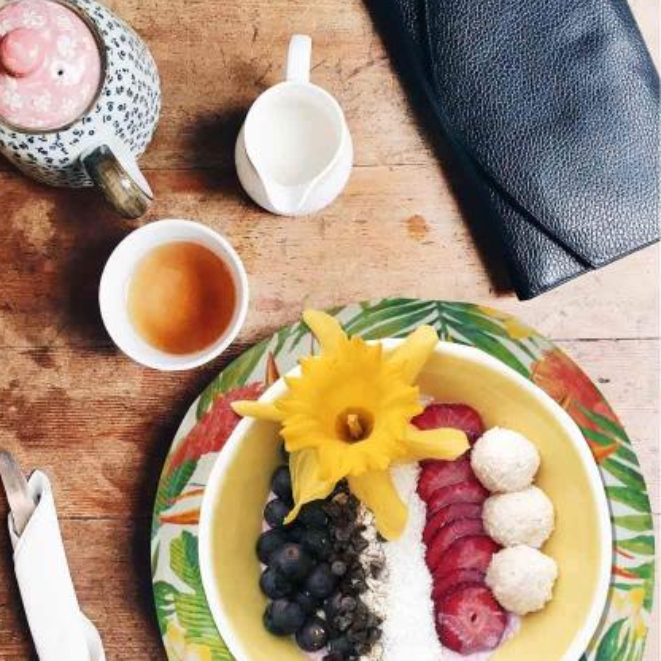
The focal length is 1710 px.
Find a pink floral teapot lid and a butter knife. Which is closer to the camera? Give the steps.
Pink floral teapot lid: at (37, 64), depth ≈ 86.1 cm
Butter knife: at (16, 490), depth ≈ 98.2 cm
Depths: 86.1 < 98.2
Closer to the camera: pink floral teapot lid
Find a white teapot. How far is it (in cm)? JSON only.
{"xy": [45, 75], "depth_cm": 86.6}
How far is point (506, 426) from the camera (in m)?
0.94
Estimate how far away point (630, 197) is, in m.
0.97
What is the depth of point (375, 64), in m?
0.99
